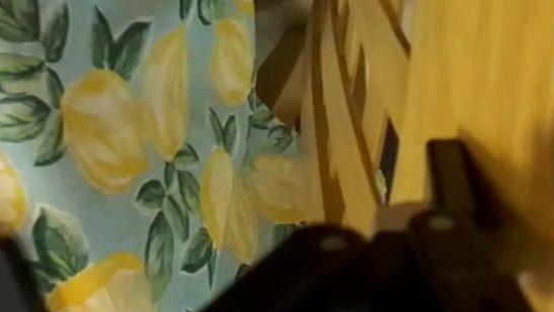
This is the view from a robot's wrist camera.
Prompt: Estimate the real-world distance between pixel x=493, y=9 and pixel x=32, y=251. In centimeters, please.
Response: 36.2 centimeters

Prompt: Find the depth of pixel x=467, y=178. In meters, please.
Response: 0.145 meters

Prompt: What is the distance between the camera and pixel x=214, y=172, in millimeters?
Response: 589 millimeters

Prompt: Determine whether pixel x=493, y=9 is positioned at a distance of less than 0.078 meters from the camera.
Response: no

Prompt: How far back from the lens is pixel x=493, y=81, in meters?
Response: 0.132 meters

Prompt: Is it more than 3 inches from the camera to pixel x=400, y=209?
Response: yes

